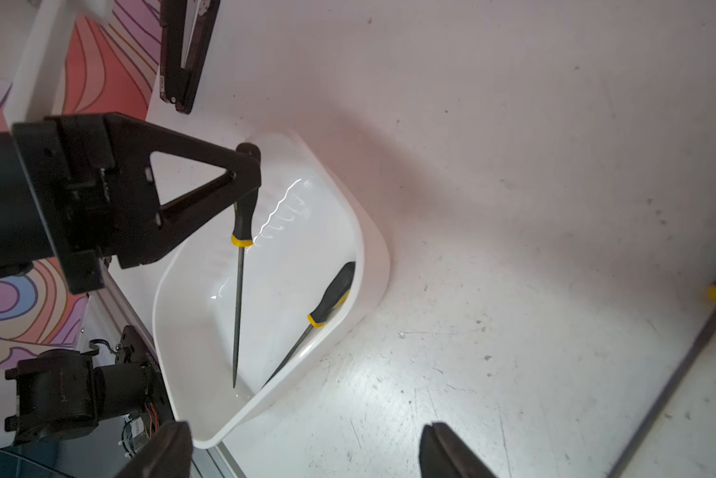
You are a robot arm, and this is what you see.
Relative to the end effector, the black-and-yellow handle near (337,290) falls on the right.
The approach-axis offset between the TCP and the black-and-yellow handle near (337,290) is 15.5 cm.
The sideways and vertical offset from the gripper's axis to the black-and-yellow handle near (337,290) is 1.9 cm to the right and 4.7 cm down.
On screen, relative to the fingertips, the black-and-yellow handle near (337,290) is higher.
